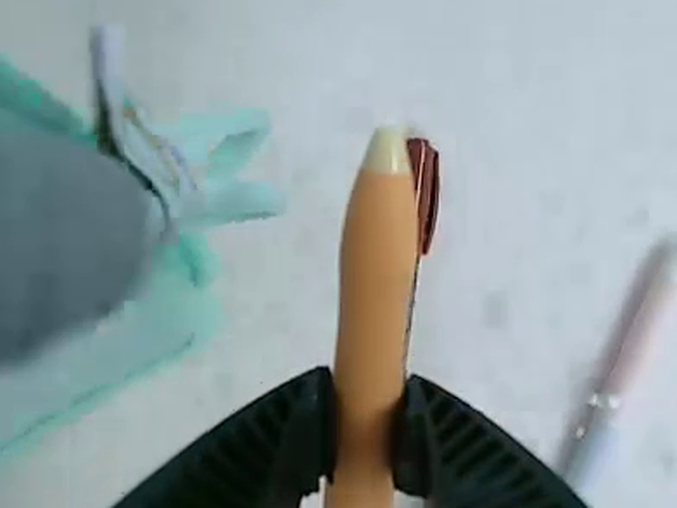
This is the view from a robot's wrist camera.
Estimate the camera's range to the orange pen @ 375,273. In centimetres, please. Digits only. 12.4
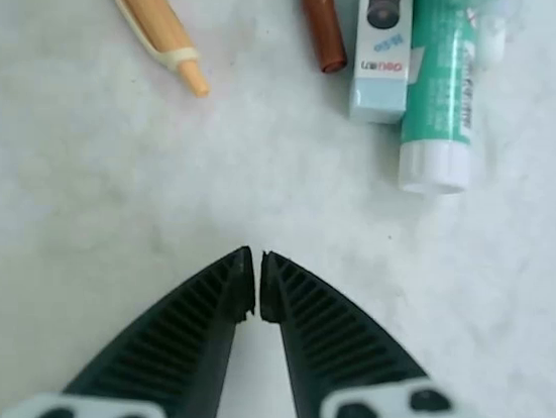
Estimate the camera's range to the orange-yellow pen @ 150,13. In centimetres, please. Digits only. 13.3
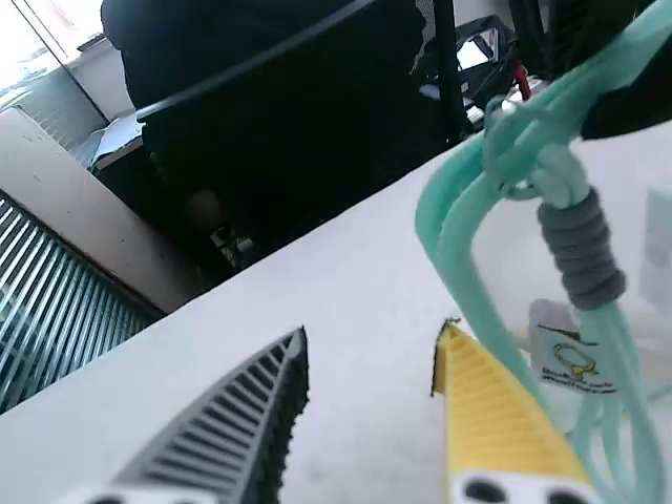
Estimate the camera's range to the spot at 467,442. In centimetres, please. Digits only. 8.9
